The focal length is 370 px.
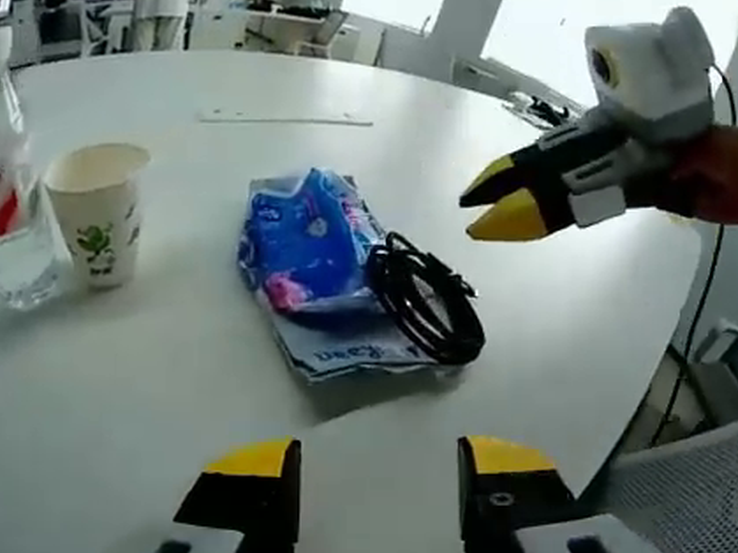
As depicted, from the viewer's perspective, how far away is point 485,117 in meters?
1.03

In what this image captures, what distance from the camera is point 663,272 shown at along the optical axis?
1.848 feet

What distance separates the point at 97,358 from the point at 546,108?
1891 millimetres

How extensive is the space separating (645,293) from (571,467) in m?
0.40

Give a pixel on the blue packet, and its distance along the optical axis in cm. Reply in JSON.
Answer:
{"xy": [309, 254], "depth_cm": 26.3}

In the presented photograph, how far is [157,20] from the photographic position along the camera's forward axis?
1814mm

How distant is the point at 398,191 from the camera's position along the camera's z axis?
0.43m

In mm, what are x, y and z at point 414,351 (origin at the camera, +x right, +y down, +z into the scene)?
(29, 48, 233)

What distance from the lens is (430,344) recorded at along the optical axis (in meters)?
0.21

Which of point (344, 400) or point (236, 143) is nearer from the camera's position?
point (344, 400)

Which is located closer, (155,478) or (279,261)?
(155,478)

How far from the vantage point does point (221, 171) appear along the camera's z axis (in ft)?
1.18

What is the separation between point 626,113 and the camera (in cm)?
16.1

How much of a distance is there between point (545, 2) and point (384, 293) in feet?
10.02

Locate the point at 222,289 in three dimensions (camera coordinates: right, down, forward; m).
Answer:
(-0.101, 0.009, 0.244)

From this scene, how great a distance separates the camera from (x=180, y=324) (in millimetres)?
211

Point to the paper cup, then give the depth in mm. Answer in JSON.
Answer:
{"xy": [97, 210], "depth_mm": 166}

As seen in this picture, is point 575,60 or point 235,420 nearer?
point 235,420

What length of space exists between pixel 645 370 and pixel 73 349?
50.2cm

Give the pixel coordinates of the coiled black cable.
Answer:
[423, 298]
